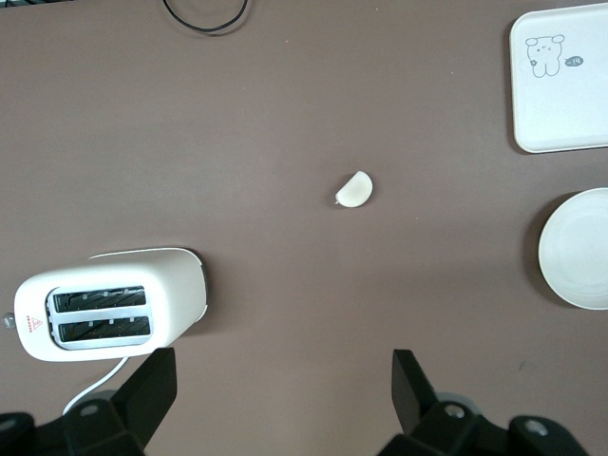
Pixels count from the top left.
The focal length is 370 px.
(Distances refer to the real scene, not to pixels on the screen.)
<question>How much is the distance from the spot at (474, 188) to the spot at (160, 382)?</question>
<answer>About 23.3 inches apart.</answer>
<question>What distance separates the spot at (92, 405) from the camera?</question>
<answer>Looks like 4.2 inches.</answer>
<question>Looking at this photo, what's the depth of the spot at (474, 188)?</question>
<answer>Close to 24.0 inches.</answer>
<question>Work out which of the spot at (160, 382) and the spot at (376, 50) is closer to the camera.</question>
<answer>I'd say the spot at (160, 382).</answer>
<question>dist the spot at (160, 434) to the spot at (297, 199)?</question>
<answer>Roughly 19.5 inches.</answer>
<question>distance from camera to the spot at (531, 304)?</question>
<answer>Looks like 24.5 inches.</answer>
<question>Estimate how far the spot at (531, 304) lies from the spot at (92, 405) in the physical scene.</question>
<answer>Looks like 26.9 inches.</answer>
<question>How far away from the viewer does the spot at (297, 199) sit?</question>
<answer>I'd say 24.5 inches.</answer>
